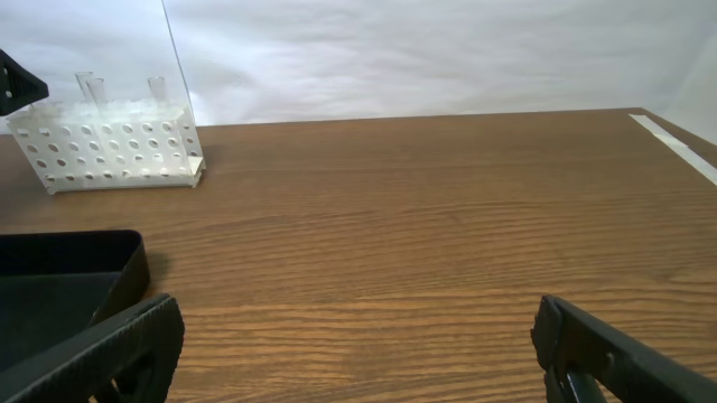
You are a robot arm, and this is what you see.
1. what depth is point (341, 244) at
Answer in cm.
Around 36.2 cm.
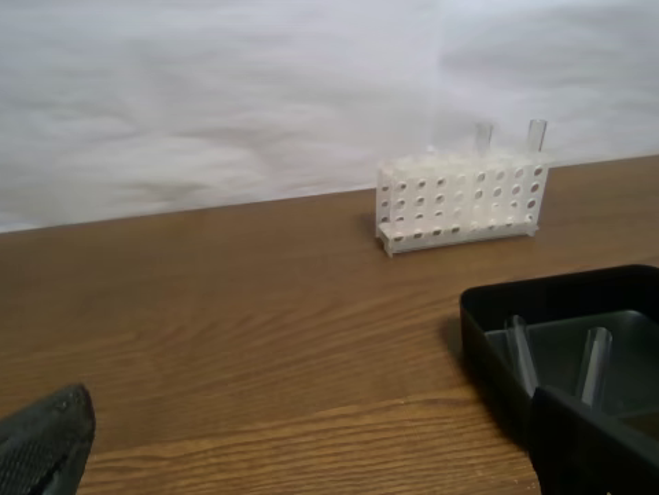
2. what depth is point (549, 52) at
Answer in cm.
Around 61.6 cm.
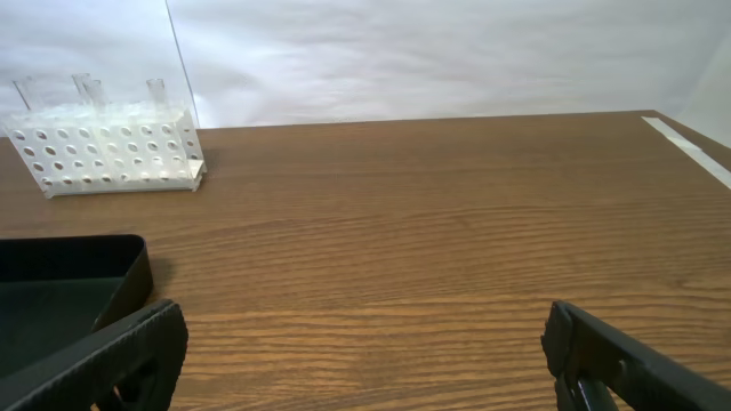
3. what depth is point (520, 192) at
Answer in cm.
Around 43.6 cm.
